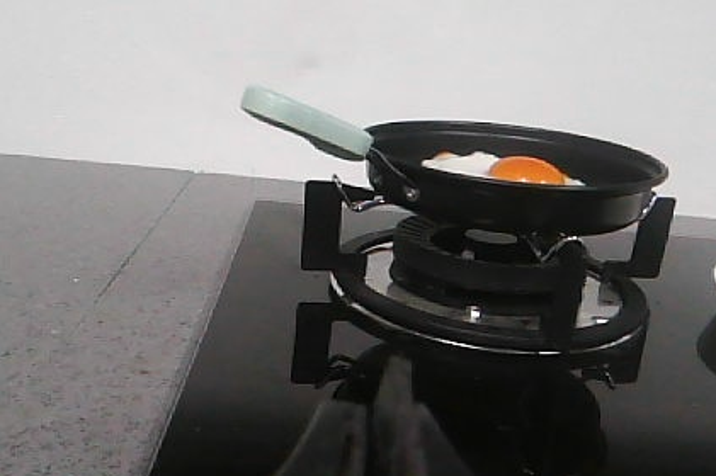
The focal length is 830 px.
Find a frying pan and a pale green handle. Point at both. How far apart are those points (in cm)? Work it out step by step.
Frying pan: pixel (465, 198), depth: about 37.8 cm
Pale green handle: pixel (332, 135), depth: about 36.3 cm
Difference in the image plane: about 6.5 cm
Depth difference = 37.8 - 36.3 = 1.5 cm
Straight-line distance = sqrt(difference in the image plane^2 + depth difference^2) = sqrt(6.5^2 + 1.5^2) = 6.7 cm
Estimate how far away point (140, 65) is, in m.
0.683
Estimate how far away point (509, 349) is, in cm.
39.5
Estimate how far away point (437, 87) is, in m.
0.701
